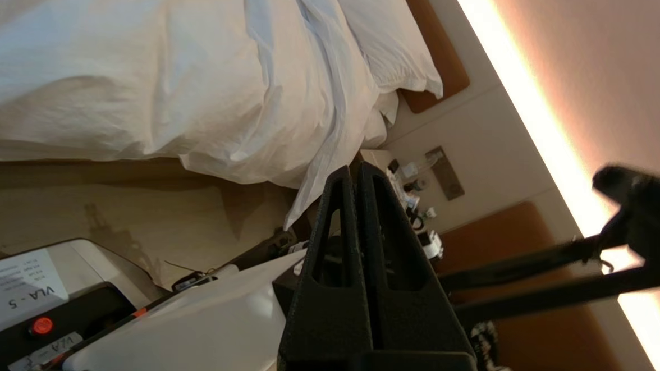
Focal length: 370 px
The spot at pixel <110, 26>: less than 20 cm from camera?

No

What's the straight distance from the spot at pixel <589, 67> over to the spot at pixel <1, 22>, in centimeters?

148.5 cm

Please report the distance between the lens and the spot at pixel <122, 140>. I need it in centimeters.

48.7 cm or so.

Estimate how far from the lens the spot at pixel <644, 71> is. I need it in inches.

That's 45.9 in.

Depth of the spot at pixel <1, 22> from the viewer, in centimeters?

34.2 cm, roughly.

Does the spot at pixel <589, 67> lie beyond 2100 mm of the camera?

No

